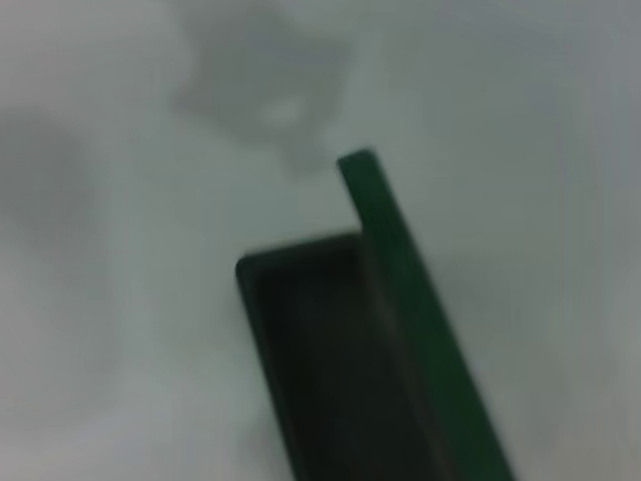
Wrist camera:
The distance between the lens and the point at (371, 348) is 42 centimetres.
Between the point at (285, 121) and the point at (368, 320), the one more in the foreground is the point at (368, 320).
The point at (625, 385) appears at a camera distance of 42 centimetres.
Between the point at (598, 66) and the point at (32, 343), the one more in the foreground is the point at (32, 343).
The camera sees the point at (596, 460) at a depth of 40 centimetres.
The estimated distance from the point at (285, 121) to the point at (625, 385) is 21 centimetres.
